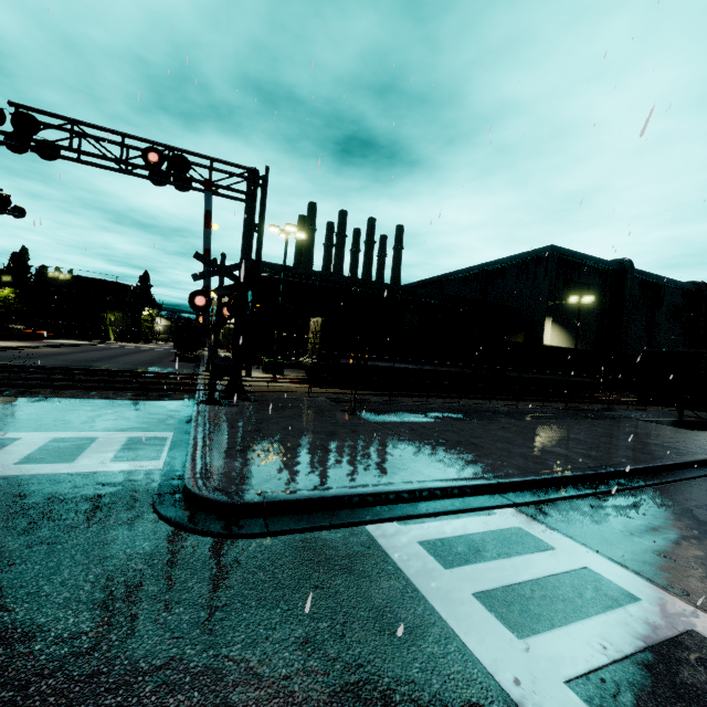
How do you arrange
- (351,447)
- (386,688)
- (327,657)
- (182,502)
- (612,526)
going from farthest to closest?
(351,447) → (612,526) → (182,502) → (327,657) → (386,688)

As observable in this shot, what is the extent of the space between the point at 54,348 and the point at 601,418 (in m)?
49.8

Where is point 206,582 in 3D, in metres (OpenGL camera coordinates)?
(-1.49, -2.32, -3.58)

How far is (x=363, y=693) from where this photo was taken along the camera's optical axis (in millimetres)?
2566

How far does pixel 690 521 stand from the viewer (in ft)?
20.4

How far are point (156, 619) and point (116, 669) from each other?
19.4 inches

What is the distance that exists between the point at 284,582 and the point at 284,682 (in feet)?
3.64

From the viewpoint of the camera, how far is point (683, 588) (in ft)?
13.8

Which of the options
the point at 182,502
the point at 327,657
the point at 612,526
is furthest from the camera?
the point at 612,526

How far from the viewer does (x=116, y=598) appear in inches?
129

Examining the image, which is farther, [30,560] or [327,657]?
[30,560]

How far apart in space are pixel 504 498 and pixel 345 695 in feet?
15.5

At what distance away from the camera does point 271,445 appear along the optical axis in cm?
771

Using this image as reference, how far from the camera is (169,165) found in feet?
39.4

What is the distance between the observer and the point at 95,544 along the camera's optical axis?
13.3 feet

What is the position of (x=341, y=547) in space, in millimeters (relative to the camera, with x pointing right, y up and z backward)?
(-146, -2438, -4445)

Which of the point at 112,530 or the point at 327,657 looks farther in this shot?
the point at 112,530

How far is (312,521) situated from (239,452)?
9.11 feet

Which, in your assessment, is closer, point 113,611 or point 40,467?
point 113,611

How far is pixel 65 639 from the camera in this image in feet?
9.16

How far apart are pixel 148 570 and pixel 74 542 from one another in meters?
1.12

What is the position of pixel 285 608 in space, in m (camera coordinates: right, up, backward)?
(-0.64, -2.40, -3.33)

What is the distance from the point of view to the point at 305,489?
5.41 meters
